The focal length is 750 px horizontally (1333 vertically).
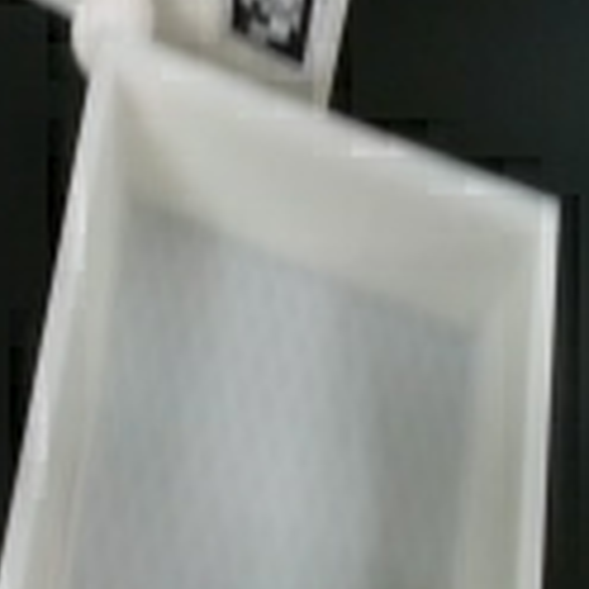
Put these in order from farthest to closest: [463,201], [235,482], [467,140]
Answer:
[467,140] > [235,482] > [463,201]

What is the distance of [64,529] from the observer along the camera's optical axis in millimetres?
173

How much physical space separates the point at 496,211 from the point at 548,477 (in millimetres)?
55

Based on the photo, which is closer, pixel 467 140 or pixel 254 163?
pixel 254 163

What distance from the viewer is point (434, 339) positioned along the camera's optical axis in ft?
0.67

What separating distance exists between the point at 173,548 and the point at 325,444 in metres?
0.04

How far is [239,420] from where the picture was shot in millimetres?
193

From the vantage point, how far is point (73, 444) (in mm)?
171

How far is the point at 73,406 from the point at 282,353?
2.26 inches

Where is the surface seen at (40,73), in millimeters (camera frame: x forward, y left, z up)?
(208, 71, 35)

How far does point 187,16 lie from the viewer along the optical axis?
19.8 cm

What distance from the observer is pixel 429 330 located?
205mm

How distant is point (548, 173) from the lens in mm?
221

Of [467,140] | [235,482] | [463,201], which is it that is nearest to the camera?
[463,201]

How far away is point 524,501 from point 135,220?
106 mm

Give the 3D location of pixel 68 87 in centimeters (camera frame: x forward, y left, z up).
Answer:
(20.8, 6.3, 3.3)

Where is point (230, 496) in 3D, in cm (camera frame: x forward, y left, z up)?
(18.9, 1.6, -2.9)

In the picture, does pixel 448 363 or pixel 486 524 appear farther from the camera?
pixel 448 363

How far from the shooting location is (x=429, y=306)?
0.20 m

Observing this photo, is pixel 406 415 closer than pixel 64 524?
No

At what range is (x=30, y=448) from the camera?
144 millimetres

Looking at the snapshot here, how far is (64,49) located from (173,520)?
8.3 cm
